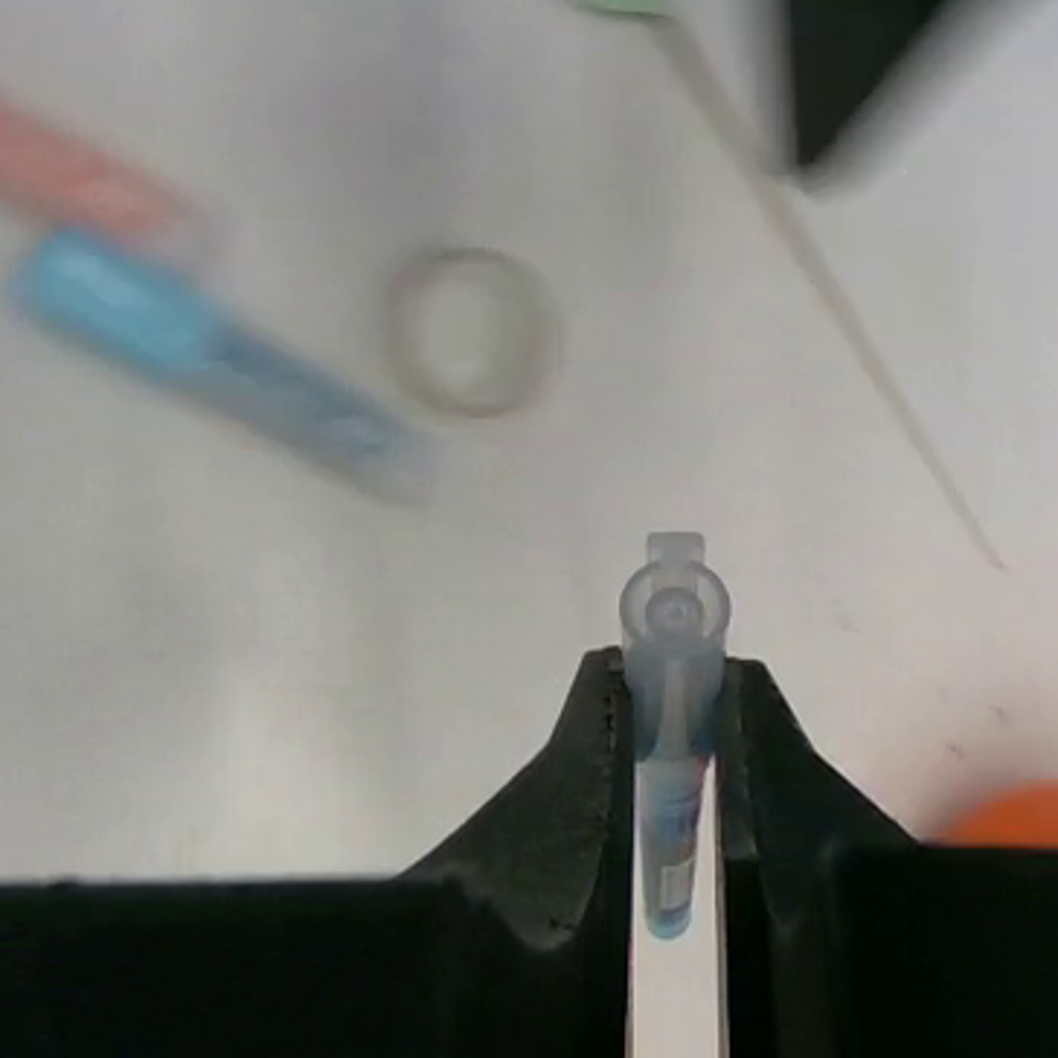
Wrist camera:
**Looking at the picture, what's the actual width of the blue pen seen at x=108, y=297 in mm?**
22

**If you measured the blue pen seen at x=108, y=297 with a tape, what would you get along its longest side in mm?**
115

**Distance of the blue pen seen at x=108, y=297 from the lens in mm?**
288

